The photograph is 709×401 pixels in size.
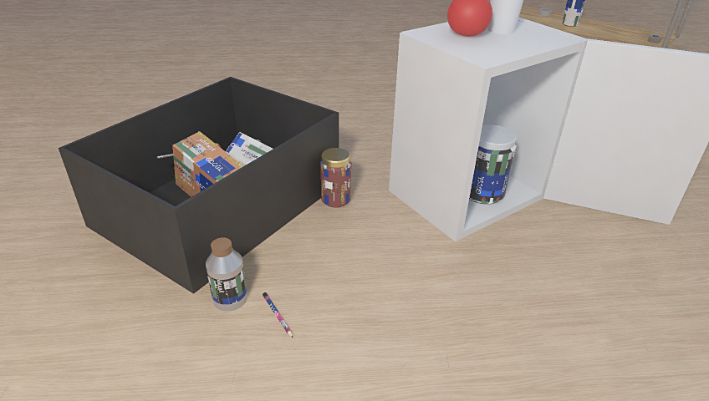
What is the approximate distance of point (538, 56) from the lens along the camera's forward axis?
833 millimetres

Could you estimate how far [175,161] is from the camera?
969 millimetres

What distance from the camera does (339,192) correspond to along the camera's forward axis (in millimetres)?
1018

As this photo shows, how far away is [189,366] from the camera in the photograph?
73.0cm

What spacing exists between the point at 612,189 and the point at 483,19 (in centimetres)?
43.5

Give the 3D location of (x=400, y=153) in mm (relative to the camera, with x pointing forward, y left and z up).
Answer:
(1018, -91, 93)

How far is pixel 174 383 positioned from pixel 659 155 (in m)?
0.905

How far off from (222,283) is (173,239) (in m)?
0.103

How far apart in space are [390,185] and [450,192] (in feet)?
0.607

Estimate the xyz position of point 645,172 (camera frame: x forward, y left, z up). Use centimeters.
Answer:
(97.7, -54.8, 5.3)

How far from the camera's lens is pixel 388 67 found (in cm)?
167.9

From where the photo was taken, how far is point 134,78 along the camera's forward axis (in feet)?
5.119

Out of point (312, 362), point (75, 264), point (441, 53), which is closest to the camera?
point (312, 362)

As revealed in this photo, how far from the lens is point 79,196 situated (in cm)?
93.1

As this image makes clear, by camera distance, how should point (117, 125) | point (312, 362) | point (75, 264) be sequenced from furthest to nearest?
point (117, 125)
point (75, 264)
point (312, 362)

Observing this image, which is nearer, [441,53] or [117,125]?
[441,53]

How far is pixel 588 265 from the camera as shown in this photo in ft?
3.014

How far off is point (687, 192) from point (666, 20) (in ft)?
4.671

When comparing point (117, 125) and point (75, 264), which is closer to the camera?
point (75, 264)

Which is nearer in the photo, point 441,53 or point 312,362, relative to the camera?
point 312,362

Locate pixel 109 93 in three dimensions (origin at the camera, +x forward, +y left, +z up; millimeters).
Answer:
(1474, 696, 306)

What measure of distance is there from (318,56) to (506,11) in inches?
37.73

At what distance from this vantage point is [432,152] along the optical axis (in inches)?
36.85
